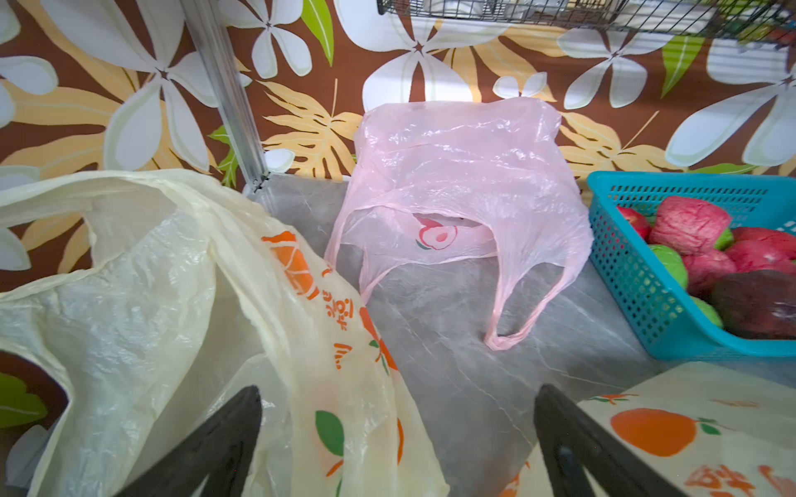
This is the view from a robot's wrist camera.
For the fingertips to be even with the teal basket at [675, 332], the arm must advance 16.2 cm.
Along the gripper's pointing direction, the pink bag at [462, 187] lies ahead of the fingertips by 31.7 cm.
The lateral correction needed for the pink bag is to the right.
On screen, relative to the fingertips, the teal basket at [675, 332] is higher.
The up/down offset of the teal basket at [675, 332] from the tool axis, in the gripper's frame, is 12.2 cm down.
